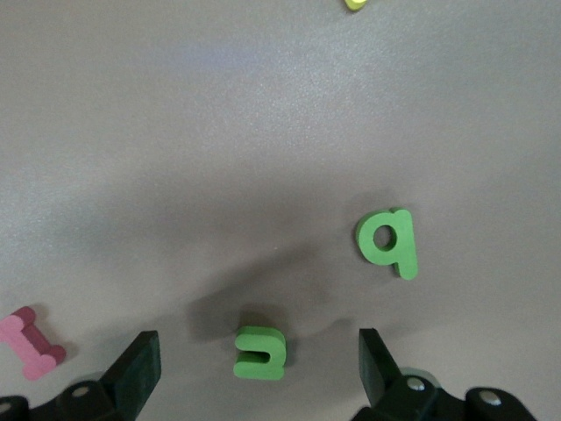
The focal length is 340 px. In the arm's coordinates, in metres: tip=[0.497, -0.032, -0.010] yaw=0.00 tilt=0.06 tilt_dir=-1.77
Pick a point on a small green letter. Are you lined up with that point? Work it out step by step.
Small green letter: at (400, 253)
Going straight down, the gripper lands at: (259, 335)
Gap right in the image ≈ 0.063 m
Gap up in the image ≈ 0.043 m
Image right, in the arm's axes = (cos(yaw), sin(yaw)) = (cos(0.00), sin(0.00)) = (1.000, 0.000)
Image up, in the arm's axes = (-sin(yaw), cos(yaw)) = (0.000, 1.000)
Move = gap right · image right + gap up · image up = 0.063 · (1.000, 0.000) + 0.043 · (0.000, 1.000) = (0.063, 0.043) m
Target = tip + move = (0.497, -0.032) + (0.063, 0.043) = (0.560, 0.011) m
Distance to move = √(0.063² + 0.043²) = 0.076 m
Lined up (within 0.02 m)? 0.076 ≥ 0.02, so no
